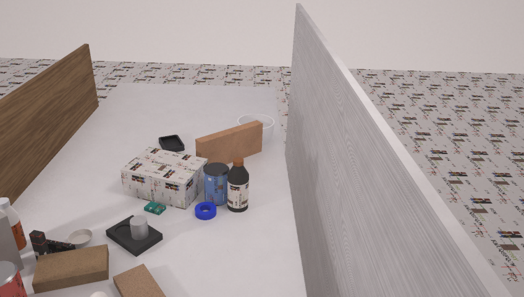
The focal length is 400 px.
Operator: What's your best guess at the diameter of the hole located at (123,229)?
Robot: 4 cm
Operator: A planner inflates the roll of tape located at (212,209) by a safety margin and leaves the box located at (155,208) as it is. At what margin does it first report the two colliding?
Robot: 9 cm
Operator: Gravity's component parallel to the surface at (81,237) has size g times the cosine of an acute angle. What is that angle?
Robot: 88°
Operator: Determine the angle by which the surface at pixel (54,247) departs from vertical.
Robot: 1°
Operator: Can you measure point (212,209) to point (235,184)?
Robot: 10 cm
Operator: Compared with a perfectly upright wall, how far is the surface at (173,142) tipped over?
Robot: 90°
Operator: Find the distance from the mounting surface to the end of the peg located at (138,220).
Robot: 5 cm
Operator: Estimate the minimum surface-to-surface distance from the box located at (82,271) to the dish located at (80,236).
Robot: 3 cm
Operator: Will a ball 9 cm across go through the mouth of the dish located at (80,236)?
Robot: no
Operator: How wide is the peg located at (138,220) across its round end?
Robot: 4 cm
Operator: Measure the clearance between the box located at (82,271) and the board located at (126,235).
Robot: 3 cm
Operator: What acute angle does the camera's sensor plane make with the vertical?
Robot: 28°
